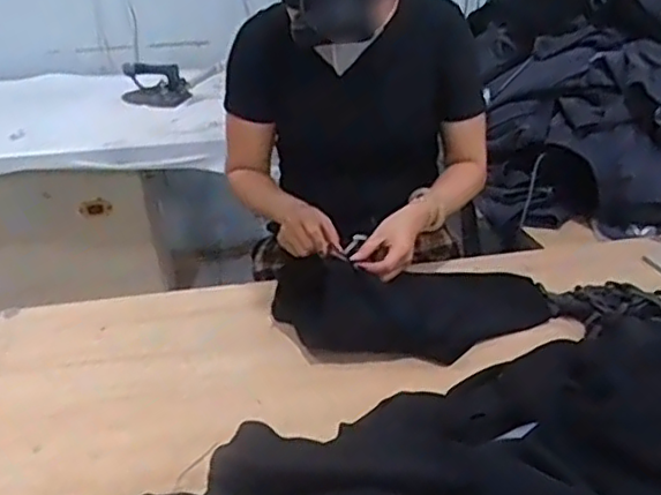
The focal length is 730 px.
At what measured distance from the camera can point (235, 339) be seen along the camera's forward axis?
107.7 cm

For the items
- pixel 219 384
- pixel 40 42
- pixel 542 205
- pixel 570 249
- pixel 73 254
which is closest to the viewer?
pixel 219 384

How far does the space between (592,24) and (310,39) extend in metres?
0.764

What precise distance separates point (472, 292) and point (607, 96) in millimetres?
532

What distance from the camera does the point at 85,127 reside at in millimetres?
1946

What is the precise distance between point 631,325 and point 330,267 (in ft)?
1.752

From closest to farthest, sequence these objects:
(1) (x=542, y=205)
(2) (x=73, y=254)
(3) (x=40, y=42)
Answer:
(1) (x=542, y=205), (2) (x=73, y=254), (3) (x=40, y=42)

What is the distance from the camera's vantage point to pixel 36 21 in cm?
242.1

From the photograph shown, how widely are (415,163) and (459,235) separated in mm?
466

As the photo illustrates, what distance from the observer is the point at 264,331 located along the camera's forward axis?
3.562 feet

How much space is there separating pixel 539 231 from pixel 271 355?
2.106 ft

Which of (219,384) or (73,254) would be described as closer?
(219,384)

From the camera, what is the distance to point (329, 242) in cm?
106.2

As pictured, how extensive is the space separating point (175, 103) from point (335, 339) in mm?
1258

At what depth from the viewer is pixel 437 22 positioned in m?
1.134

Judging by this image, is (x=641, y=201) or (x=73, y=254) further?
(x=73, y=254)

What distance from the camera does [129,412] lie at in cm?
93.9

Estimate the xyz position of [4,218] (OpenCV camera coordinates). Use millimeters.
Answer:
(-836, -69, 1987)

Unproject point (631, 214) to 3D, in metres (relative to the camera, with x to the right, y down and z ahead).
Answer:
(0.575, -0.064, 1.347)

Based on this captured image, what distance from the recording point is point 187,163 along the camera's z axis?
1907 mm

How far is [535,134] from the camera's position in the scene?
1.400m

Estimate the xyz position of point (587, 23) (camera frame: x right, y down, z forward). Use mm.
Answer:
(520, -449, 1459)
